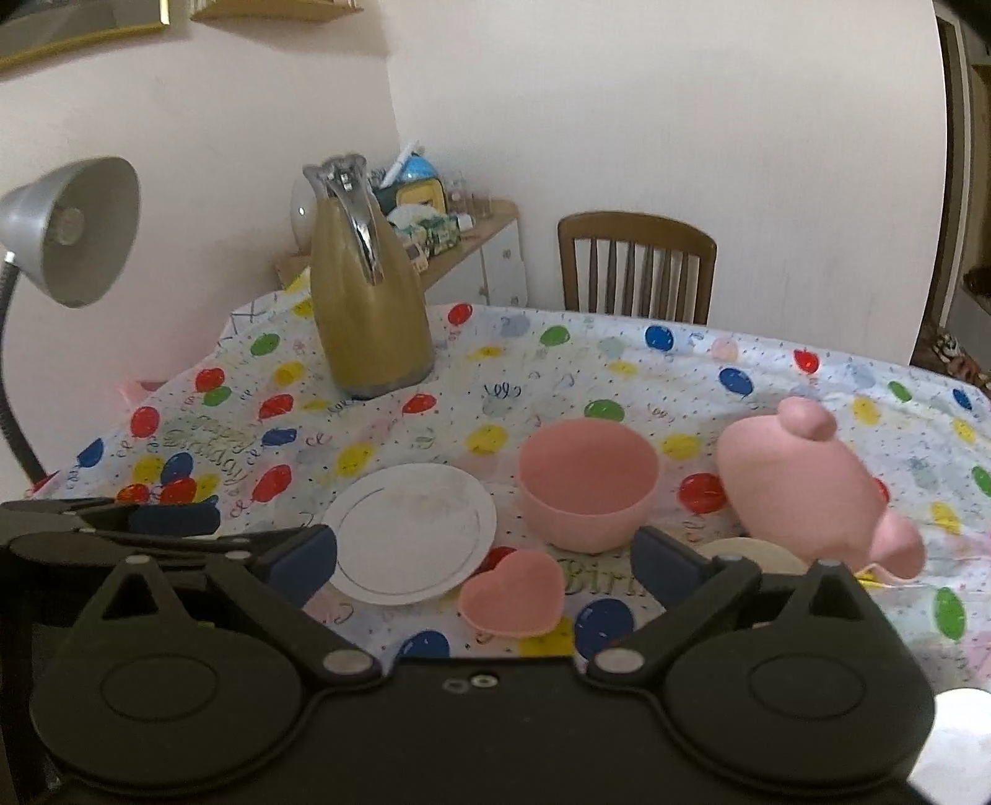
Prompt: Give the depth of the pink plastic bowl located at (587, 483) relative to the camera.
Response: Around 37.1 centimetres.

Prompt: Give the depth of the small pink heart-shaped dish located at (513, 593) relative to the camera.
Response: Around 31.1 centimetres.

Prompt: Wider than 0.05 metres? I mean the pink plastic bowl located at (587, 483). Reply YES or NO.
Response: YES.

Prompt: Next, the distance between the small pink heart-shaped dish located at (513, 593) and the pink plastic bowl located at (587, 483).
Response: Around 11.3 centimetres.

